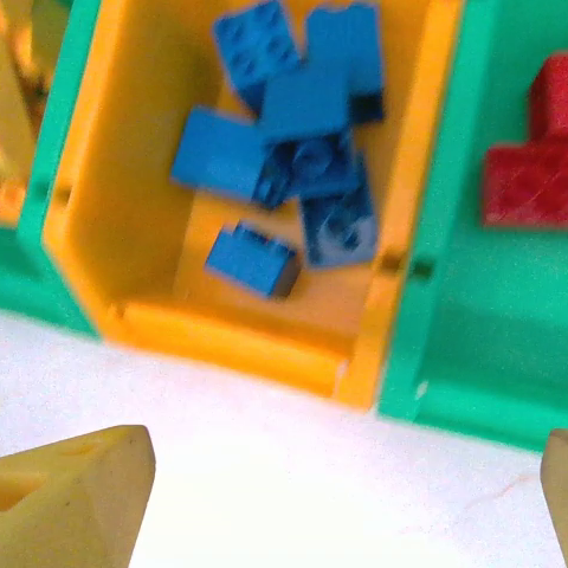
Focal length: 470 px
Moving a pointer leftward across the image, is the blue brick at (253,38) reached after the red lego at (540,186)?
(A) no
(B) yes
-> (B) yes
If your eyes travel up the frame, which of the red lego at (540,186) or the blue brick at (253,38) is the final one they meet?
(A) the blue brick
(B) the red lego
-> (A) the blue brick
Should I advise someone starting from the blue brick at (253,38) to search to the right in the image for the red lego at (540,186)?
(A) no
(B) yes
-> (B) yes
